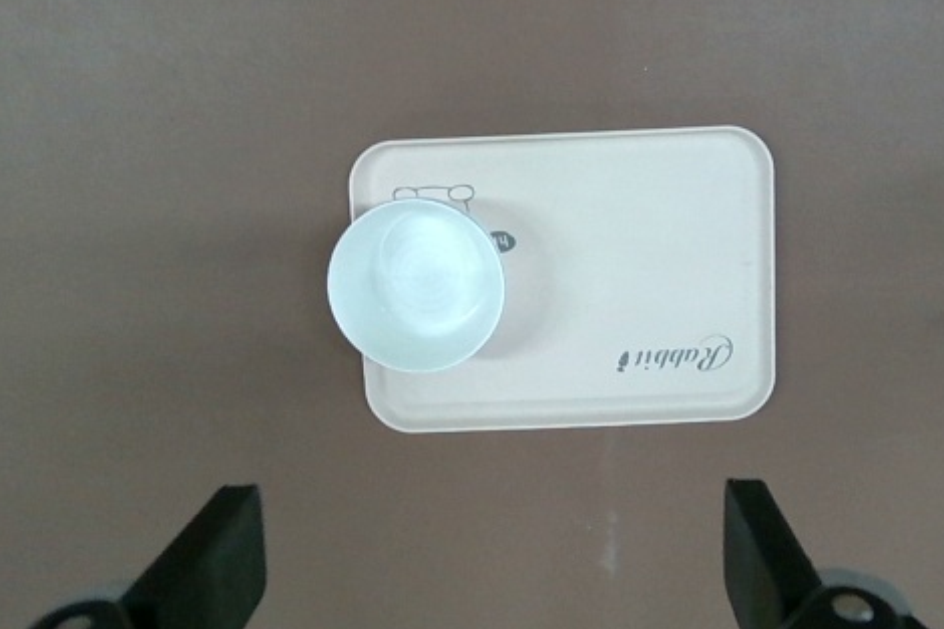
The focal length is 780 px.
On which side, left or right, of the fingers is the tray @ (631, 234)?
Right
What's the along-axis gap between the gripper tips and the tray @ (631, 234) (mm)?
Roughly 410 millimeters
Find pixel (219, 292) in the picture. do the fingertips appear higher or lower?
Lower
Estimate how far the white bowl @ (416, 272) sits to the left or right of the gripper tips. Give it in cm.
Left: 8.4 centimeters
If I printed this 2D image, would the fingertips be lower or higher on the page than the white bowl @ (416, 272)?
Lower
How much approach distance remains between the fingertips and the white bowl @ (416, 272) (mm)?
Roughly 397 millimeters
